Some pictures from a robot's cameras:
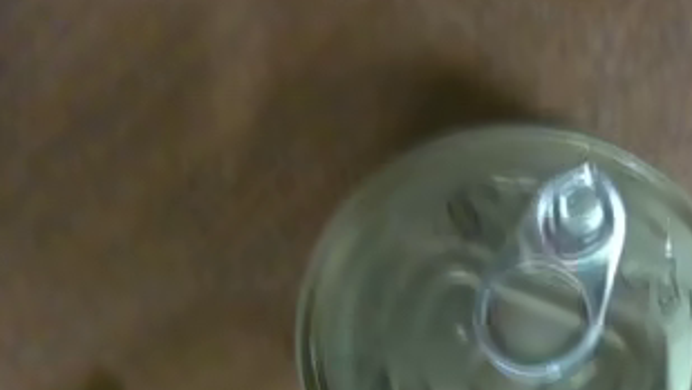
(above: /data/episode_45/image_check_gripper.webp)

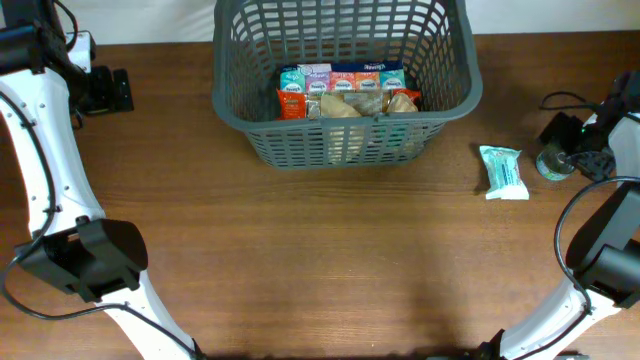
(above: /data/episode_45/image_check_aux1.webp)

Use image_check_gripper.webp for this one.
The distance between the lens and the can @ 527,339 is 11.8 cm.
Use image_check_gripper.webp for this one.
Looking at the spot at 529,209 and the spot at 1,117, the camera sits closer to the spot at 529,209.
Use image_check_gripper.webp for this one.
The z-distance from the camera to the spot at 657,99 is 13.9 cm.
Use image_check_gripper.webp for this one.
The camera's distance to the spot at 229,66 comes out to 16.1 cm.
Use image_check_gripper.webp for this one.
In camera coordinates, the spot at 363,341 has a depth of 12.5 cm.
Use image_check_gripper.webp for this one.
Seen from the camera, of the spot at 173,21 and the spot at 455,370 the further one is the spot at 173,21.
